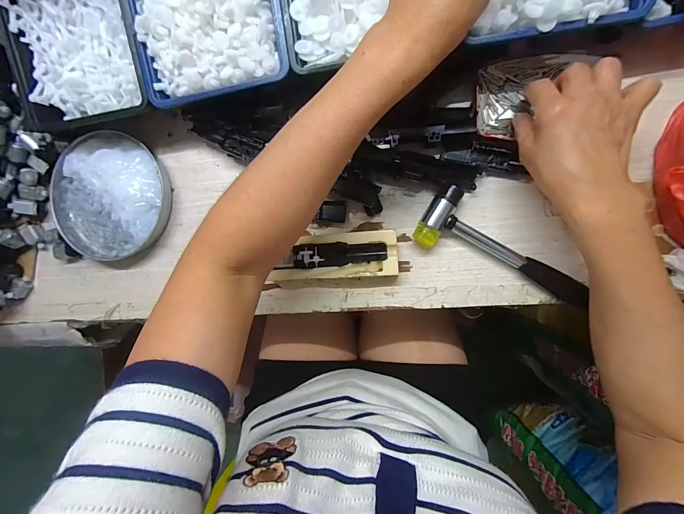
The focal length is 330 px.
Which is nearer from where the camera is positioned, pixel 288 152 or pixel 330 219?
pixel 288 152

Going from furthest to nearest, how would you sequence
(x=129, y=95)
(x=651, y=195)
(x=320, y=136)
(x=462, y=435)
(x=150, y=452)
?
(x=462, y=435) > (x=129, y=95) > (x=651, y=195) > (x=320, y=136) > (x=150, y=452)

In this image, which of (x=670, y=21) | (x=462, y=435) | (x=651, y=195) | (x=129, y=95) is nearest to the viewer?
(x=670, y=21)

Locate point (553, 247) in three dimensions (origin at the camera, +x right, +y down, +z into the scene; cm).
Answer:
(20.4, -0.9, 31.6)

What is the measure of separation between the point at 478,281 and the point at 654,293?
0.130 meters

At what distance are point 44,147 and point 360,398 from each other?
0.469 m

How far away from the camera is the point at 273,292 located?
368mm

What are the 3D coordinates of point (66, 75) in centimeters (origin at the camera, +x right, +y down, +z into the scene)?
(-29.0, -19.0, 34.5)

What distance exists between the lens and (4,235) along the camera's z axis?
0.386m

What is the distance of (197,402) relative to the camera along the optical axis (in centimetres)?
18.0

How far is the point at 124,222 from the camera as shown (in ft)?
1.218

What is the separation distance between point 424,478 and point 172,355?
197 mm

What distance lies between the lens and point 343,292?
354 mm

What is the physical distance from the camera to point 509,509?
0.225 m

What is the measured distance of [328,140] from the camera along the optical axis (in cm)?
21.4

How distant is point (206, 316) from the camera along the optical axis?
205 mm

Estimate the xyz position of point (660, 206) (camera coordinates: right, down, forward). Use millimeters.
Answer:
(285, -45, 294)

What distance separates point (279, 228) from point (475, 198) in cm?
20.9

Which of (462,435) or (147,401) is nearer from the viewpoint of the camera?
(147,401)

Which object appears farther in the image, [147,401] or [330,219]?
[330,219]

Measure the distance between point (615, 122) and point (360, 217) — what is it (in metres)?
0.216

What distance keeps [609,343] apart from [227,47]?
410 millimetres

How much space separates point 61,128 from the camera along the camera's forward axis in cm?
36.2
